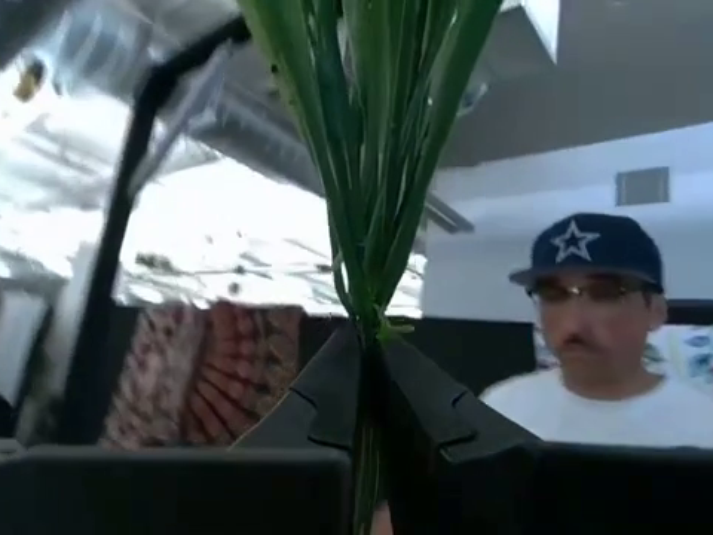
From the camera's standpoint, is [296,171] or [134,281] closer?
[296,171]

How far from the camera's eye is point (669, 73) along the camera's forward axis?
8.298 feet

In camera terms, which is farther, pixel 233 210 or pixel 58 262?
pixel 58 262

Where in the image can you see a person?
[587, 342]

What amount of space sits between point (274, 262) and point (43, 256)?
266.6 centimetres

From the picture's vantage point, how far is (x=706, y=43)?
2.395 metres

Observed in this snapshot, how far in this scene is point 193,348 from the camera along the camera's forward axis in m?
2.856

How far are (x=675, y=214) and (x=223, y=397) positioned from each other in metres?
2.623

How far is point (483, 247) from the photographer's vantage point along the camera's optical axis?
3086 millimetres

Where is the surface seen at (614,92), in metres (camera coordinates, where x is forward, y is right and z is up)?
(2.667, 1.372, 0.934)

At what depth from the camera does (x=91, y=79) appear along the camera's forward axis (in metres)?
2.331

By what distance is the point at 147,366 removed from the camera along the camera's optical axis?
335.6cm

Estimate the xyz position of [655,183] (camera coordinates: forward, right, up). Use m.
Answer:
(2.726, 1.623, 0.457)

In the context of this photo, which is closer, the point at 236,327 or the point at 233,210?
the point at 236,327

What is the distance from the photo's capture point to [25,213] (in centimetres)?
481.9

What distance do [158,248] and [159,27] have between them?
2.269 metres

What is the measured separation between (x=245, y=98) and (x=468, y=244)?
1.626m

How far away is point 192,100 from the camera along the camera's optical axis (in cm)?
73.2
